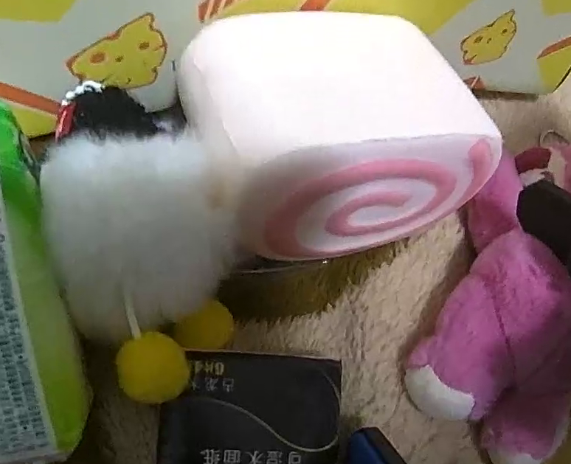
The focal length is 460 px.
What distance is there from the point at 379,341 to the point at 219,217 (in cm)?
6.5

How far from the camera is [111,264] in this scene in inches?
3.40

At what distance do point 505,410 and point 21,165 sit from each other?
0.141 metres

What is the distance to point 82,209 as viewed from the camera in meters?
0.082

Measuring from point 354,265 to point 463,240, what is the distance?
0.044 metres

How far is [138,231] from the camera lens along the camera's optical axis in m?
0.087

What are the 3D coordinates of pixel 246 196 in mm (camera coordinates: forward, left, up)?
(95, 8, 7)

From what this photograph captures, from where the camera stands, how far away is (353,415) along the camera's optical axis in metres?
0.122

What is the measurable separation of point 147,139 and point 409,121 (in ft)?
0.193

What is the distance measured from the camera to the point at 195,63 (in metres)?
0.106

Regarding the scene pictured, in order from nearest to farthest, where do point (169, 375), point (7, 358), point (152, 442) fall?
point (7, 358) < point (169, 375) < point (152, 442)

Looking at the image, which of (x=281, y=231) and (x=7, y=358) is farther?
(x=281, y=231)

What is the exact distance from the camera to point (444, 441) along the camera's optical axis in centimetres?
12.3

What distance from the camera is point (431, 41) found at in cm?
14.2

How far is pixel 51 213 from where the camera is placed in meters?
0.081

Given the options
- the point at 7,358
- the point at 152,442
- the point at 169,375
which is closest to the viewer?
the point at 7,358

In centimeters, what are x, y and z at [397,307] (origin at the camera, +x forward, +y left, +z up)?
(13.7, -3.5, -2.2)

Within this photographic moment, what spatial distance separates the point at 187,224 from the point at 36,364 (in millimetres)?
41

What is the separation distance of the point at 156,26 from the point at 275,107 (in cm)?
4.3

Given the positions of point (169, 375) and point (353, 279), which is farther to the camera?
point (353, 279)

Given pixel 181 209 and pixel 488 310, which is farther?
pixel 488 310

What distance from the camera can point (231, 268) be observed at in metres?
0.107

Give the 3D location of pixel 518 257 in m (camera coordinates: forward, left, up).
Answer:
(0.115, -0.066, -0.004)
